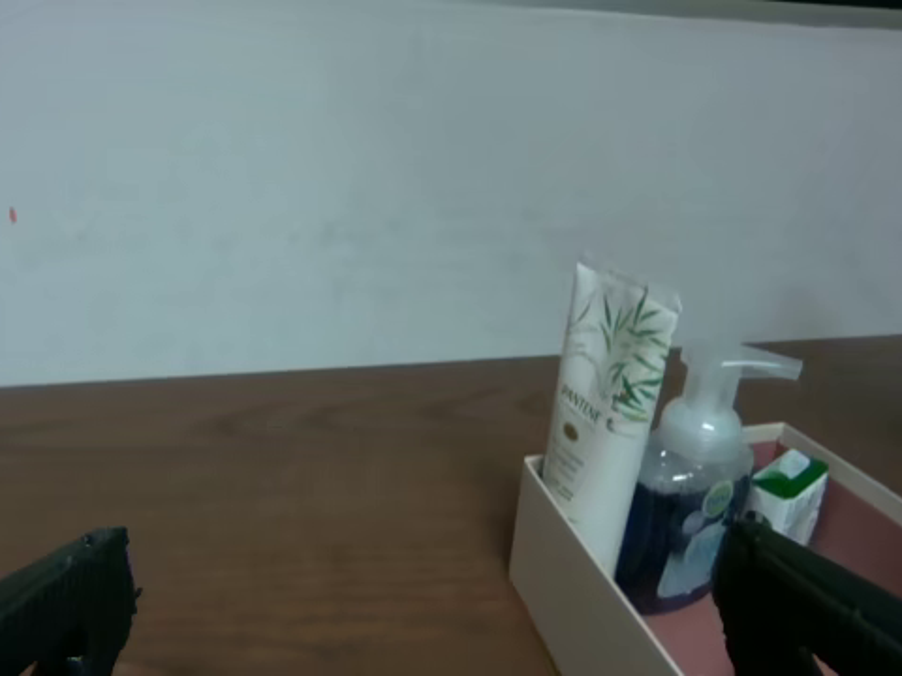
Prompt: Tell me the sideways distance I'd have to cover to line up with the bottle at [698, 460].
(A) right by 0.155 m
(B) left by 0.155 m
Response: A

Prompt: If the hand keeps moving straight where it points, how far until the fingertips are level with the bottle at [698, 460]?
(A) 0.039 m
(B) 0.067 m
(C) 0.115 m
(D) 0.197 m
Response: D

